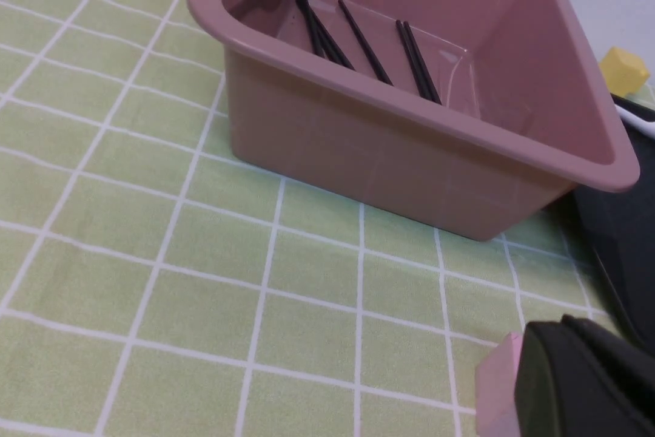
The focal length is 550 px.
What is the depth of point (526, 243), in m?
0.353
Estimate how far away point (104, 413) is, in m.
0.199
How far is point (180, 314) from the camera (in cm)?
23.5
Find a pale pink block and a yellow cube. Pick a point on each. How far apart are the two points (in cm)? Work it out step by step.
Pale pink block: at (497, 369), depth ~ 25.2 cm
Yellow cube: at (623, 68), depth ~ 54.6 cm
Offset in the image plane ~ 30.2 cm
Depth offset = 54.6 - 25.2 = 29.4 cm
Total distance = sqrt(offset in the image plane**2 + depth offset**2) = sqrt(30.2**2 + 29.4**2) = 42.1 cm
